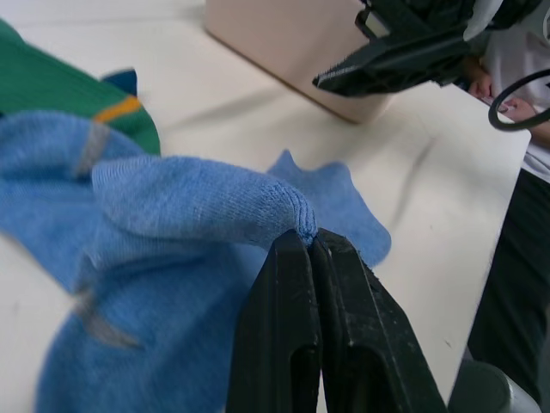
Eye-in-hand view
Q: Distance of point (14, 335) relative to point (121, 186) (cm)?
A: 6.7
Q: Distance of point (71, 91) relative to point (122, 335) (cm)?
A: 12.9
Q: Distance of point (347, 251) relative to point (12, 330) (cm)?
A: 13.0
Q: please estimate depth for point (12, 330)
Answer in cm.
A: 12.6
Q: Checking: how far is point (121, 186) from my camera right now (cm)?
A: 13.5
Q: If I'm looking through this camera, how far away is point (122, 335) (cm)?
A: 13.0
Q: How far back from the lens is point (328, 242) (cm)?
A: 8.0
